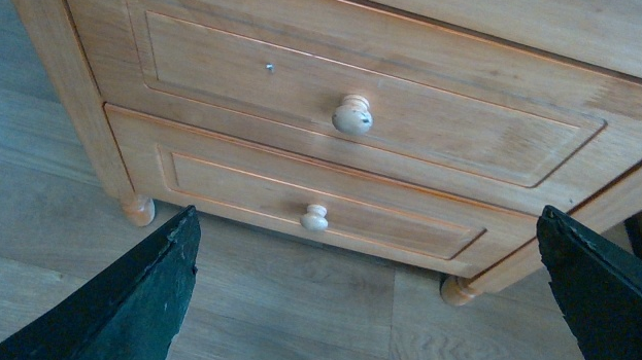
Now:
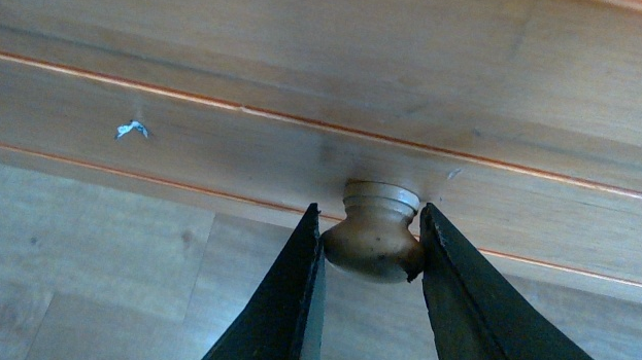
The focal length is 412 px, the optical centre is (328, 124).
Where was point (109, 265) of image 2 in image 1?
out of view
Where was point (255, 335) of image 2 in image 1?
on the gripper
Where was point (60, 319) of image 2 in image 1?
out of view
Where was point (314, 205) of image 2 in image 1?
on the gripper
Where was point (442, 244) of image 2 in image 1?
on the gripper
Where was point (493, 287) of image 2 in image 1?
on the gripper
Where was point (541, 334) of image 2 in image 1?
on the gripper
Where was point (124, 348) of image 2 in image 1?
out of view
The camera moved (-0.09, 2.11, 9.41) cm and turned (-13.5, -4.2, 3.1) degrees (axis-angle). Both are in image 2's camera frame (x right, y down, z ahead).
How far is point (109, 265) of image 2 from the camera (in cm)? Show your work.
Same point in image 1: out of view, so can't triangulate
Estimated depth ≈ 37.9 cm
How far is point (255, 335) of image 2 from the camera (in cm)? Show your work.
Same point in image 1: it moves with the camera, so can't triangulate
Estimated depth ≈ 6.1 cm
